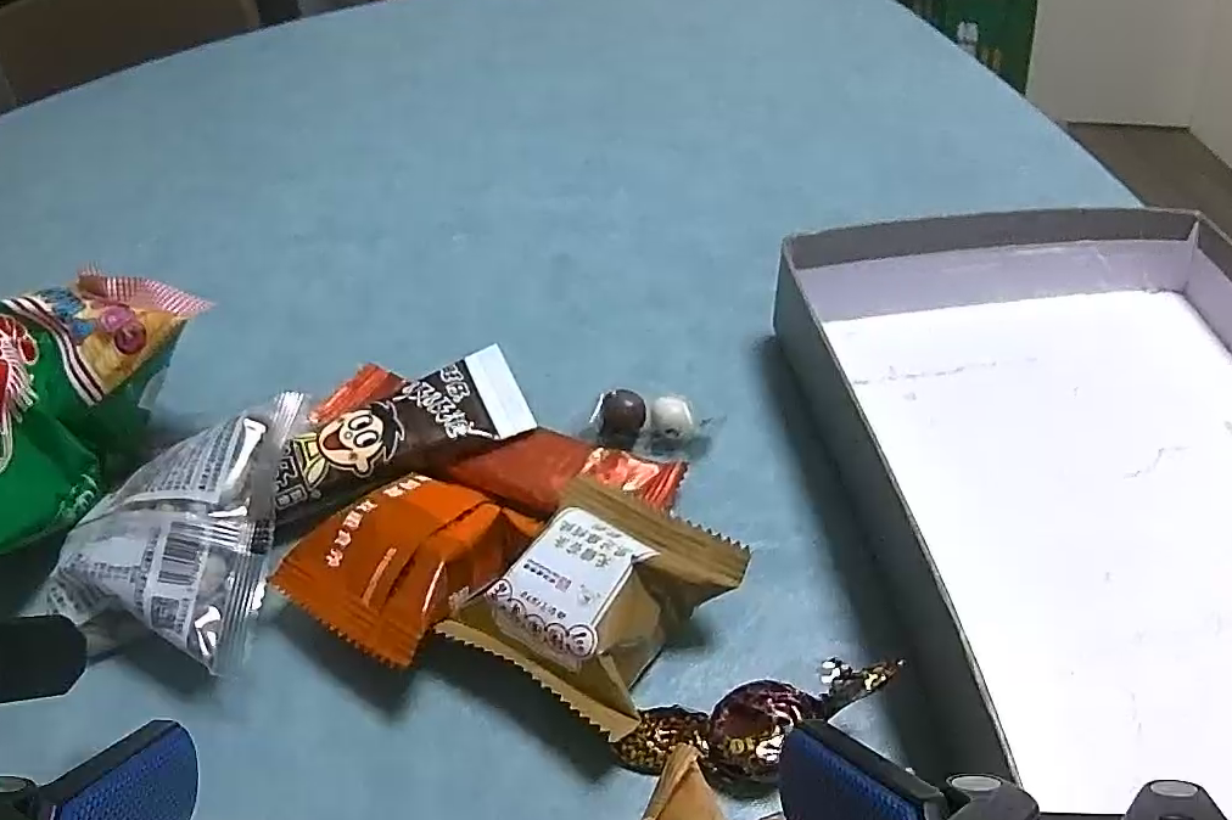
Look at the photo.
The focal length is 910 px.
true width of the orange packet seen at (387, 563): 5 cm
